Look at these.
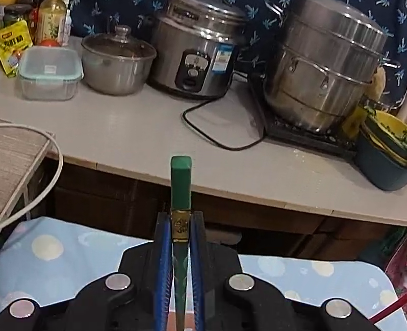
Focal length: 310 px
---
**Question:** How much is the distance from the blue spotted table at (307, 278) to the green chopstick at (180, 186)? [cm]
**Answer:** 46.0

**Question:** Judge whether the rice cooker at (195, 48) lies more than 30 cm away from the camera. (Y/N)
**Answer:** Y.

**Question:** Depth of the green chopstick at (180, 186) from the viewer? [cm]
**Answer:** 10.7

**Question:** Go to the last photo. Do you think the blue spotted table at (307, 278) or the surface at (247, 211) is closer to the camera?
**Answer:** blue spotted table at (307, 278)

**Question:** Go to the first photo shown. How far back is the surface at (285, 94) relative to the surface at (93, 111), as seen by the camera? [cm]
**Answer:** 10.3

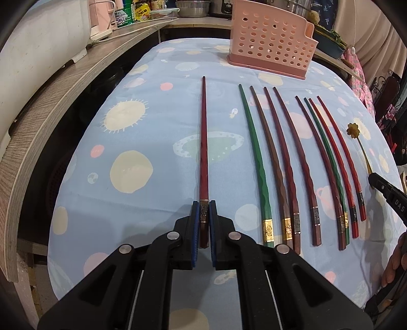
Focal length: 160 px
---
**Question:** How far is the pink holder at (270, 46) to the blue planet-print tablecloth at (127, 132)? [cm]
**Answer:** 29.0

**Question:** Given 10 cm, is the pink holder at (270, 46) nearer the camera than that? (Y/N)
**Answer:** N.

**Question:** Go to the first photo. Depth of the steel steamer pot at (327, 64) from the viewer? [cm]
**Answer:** 65.2

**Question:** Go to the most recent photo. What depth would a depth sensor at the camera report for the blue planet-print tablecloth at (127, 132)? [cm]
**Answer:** 16.7

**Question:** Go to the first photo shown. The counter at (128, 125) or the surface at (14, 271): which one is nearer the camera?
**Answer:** surface at (14, 271)

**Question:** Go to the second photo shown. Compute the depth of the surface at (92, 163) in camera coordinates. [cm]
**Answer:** 14.5

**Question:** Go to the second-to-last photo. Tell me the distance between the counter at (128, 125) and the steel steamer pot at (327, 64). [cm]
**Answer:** 46.6

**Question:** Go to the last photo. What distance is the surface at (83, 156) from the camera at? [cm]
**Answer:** 14.9

